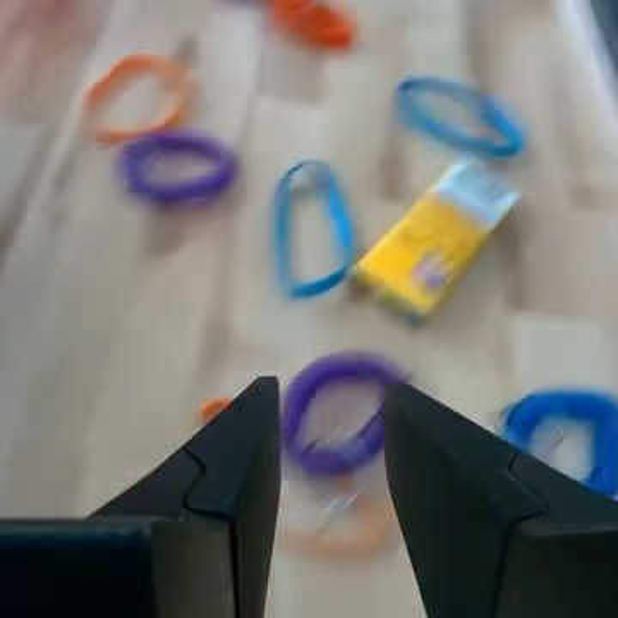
the small yellow rectangular box real width: 0.04 m
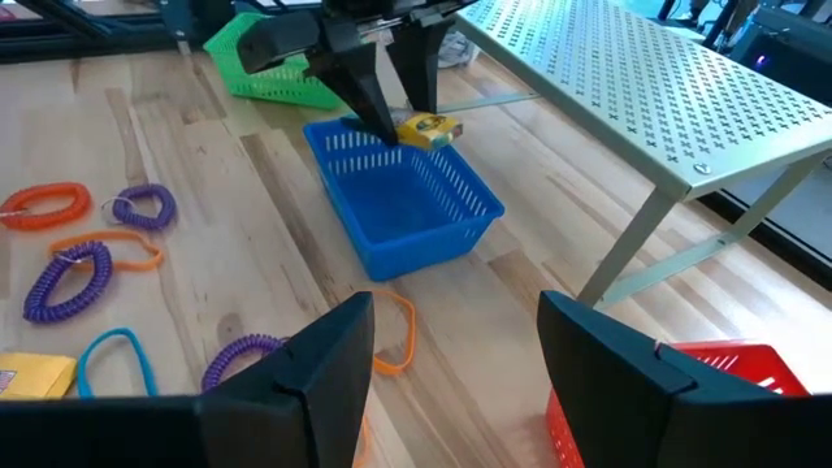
the box real width: 0.04 m
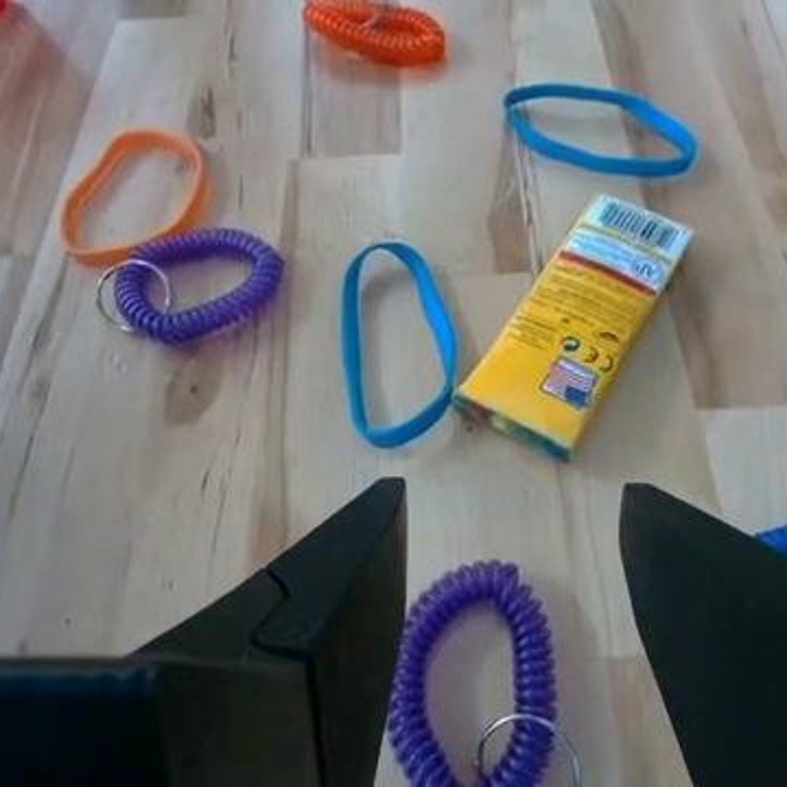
the yellow box real width: 0.04 m
